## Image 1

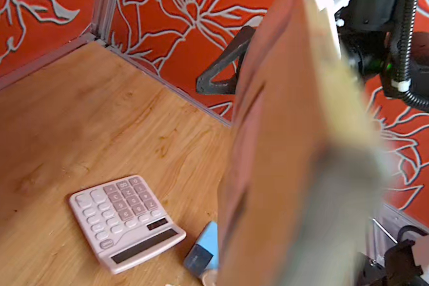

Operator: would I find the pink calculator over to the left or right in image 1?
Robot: left
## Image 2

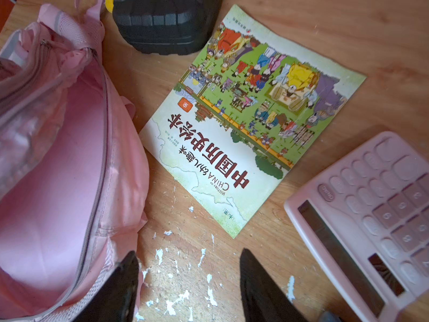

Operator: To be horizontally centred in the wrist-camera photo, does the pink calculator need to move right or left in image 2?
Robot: left
